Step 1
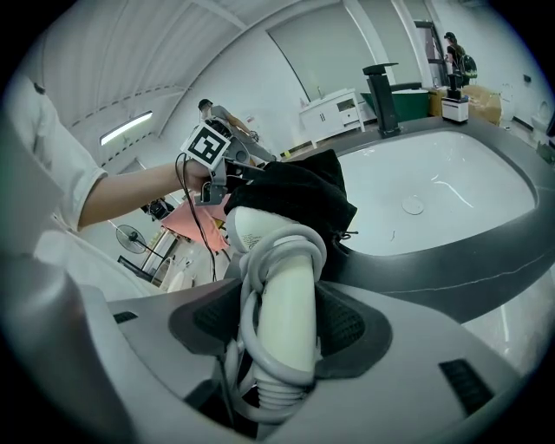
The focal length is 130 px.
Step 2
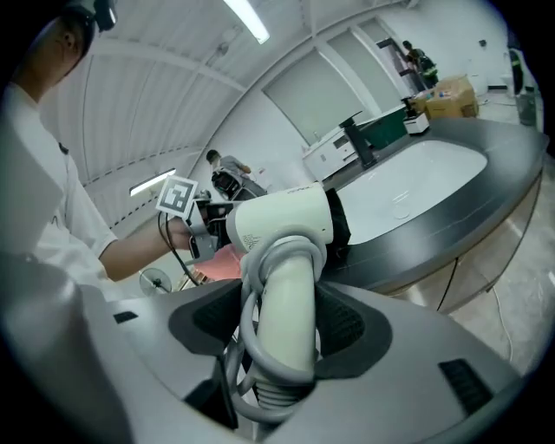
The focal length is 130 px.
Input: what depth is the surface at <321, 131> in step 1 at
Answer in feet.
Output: 6.7
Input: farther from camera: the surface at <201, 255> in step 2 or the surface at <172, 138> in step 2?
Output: surface at <172, 138> in step 2
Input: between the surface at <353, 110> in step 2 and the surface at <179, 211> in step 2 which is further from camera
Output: surface at <353, 110> in step 2
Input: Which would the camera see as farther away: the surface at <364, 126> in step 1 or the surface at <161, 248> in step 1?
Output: surface at <161, 248> in step 1
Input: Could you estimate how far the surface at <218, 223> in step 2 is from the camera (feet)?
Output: 0.8
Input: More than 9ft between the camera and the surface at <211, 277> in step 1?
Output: nope
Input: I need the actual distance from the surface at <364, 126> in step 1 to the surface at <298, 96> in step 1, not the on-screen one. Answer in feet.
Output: 4.7
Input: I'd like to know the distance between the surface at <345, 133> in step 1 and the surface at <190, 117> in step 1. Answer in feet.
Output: 12.2
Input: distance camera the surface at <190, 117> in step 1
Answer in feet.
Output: 8.3
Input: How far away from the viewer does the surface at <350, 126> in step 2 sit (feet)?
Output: 1.2
